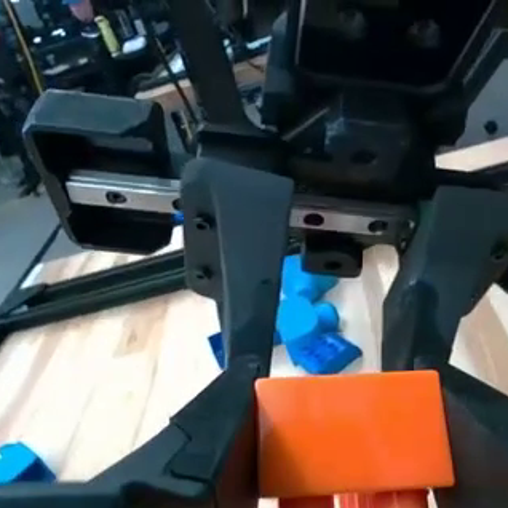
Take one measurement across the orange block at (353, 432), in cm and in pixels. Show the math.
True size ≈ 1.9 cm
Endpoints: (351, 374), (357, 492)
Size in the image = √((357 - 351)² + (492 - 374)²) = 118 px
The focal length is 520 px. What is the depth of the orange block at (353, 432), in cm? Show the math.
Distance from the camera = focal length · true size / size in the image = 520 · 1.9 / 118 = 8.4 cm
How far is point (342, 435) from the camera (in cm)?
8.4
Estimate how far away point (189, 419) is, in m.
0.076
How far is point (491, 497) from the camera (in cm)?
7.1
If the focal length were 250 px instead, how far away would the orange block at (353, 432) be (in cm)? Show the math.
Distance from the camera = focal length · true size / size in the image = 250 · 1.9 / 118 = 4.0 cm
